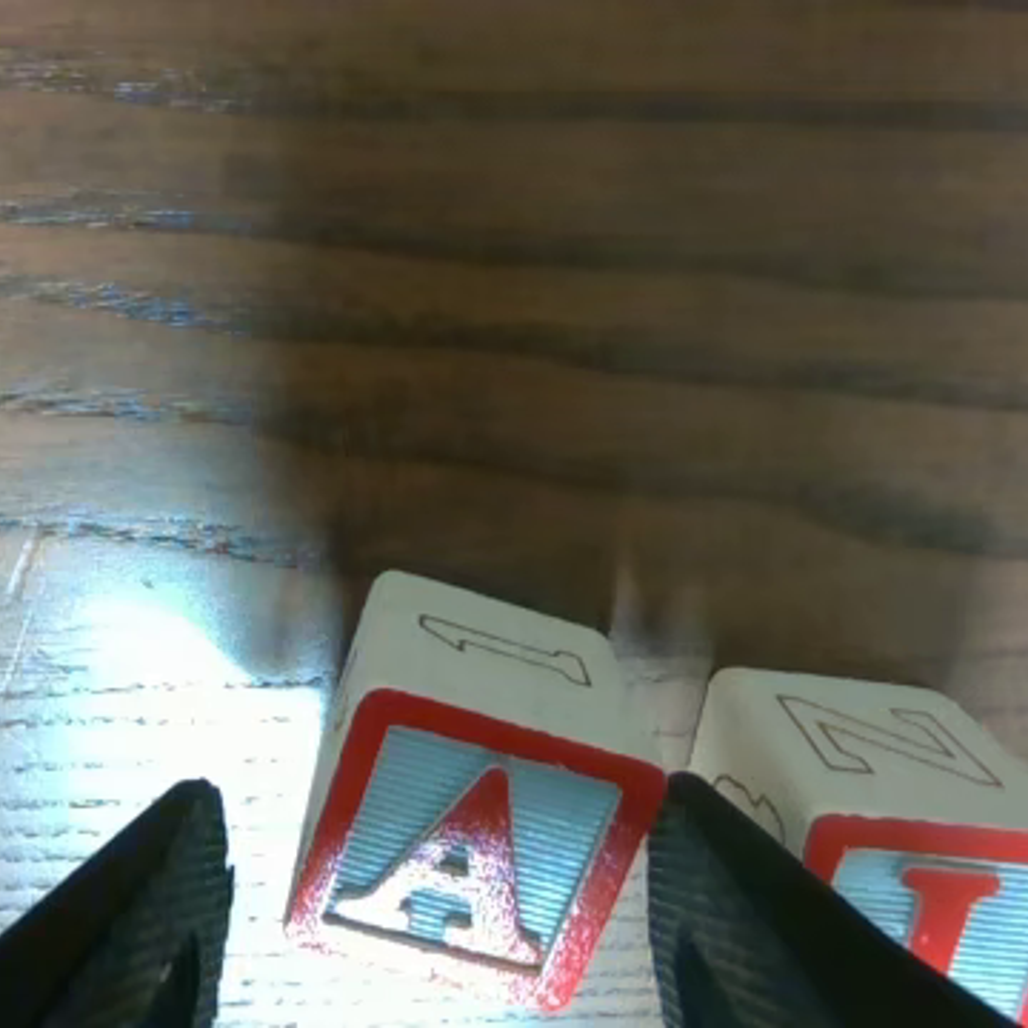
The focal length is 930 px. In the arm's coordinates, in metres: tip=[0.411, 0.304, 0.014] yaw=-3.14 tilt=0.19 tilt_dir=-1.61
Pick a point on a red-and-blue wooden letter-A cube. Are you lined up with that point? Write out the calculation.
Red-and-blue wooden letter-A cube: at (449, 855)
Where the gripper would land: (423, 849)
Error right in the picture ≈ 0.003 m
Error up in the picture ≈ 0.005 m
Picture right, in the arm's axes = (cos(yaw), sin(yaw)) = (cos(-3.14), sin(-3.14)) = (-1.000, -0.002)
Picture up, in the arm's axes = (-sin(yaw), cos(yaw)) = (0.002, -1.000)
Move = error right · picture right + error up · picture up = 0.003 · (-1.000, -0.002) + 0.005 · (0.002, -1.000) = (-0.003, -0.005) m
New position = tip + move = (0.411, 0.304) + (-0.003, -0.005) = (0.408, 0.299) m
Distance to move = √((-0.003)² + (-0.005)²) = 0.006 m
Lined up (within 0.02 m)? 0.006 < 0.02, so yes
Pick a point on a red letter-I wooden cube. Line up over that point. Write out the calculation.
Red letter-I wooden cube: at (938, 886)
Where the gripper would land: (423, 849)
Error right in the picture ≈ 0.049 m
Error up in the picture ≈ 0.001 m
Picture right, in the arm's axes = (cos(yaw), sin(yaw)) = (cos(-3.14), sin(-3.14)) = (-1.000, -0.002)
Picture up, in the arm's axes = (-sin(yaw), cos(yaw)) = (0.002, -1.000)
Move = error right · picture right + error up · picture up = 0.049 · (-1.000, -0.002) + 0.001 · (0.002, -1.000) = (-0.049, -0.001) m
New position = tip + move = (0.411, 0.304) + (-0.049, -0.001) = (0.362, 0.303) m
Distance to move = √((-0.049)² + (-0.001)²) = 0.049 m
Lined up to begin with (within 0.02 m)? 0.049 ≥ 0.02, so no
